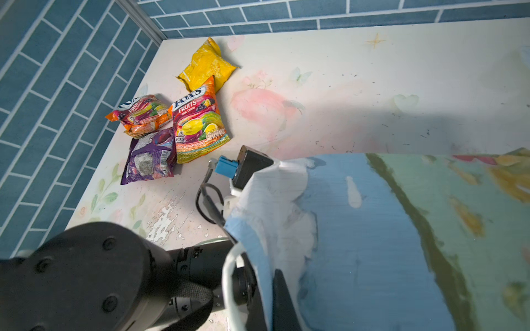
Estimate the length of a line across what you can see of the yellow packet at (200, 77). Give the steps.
Physical size ≈ 11.3 cm
Endpoints: (188, 91), (221, 55)
Size in the image = sqrt((221 - 188)^2 + (91 - 55)^2) = 49 px
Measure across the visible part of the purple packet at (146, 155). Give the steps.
Physical size ≈ 10.1 cm
Endpoints: (143, 136), (151, 180)
Size in the image = sqrt((151 - 143)^2 + (180 - 136)^2) = 45 px
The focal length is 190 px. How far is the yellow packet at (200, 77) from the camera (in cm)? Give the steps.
Distance from the camera = focal length * physical size / size in the image = 190 * 11.3 / 49 = 43.8 cm
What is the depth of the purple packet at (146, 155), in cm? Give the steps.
Distance from the camera = focal length * physical size / size in the image = 190 * 10.1 / 45 = 42.6 cm
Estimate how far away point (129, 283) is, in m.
0.09
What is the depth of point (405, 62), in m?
0.32
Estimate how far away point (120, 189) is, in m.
0.48
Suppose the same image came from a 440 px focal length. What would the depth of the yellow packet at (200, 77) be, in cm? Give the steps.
Distance from the camera = focal length * physical size / size in the image = 440 * 11.3 / 49 = 101.5 cm
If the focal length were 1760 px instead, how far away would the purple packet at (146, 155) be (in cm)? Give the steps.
Distance from the camera = focal length * physical size / size in the image = 1760 * 10.1 / 45 = 395.0 cm
